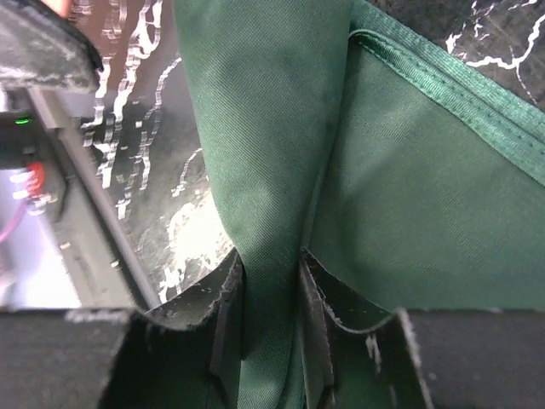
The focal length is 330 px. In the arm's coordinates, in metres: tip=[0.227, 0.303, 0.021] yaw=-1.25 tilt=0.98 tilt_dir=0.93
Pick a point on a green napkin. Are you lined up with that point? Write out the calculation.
Green napkin: pixel (426, 214)
Going straight down, the gripper lands at: (288, 246)
Gap right in the image ≈ 0.062 m
Gap up in the image ≈ 0.021 m
Image right, in the arm's axes = (cos(yaw), sin(yaw)) = (cos(-1.25), sin(-1.25)) = (0.315, -0.949)
Image up, in the arm's axes = (-sin(yaw), cos(yaw)) = (0.949, 0.315)
Move = gap right × image right + gap up × image up = 0.062 × (0.315, -0.949) + 0.021 × (0.949, 0.315) = (0.039, -0.052) m
Goal = tip + move = (0.227, 0.303) + (0.039, -0.052) = (0.266, 0.251) m
Length of the move = √(0.039² + (-0.052)²) = 0.065 m
Lined up (within 0.02 m)? 0.065 ≥ 0.02, so no
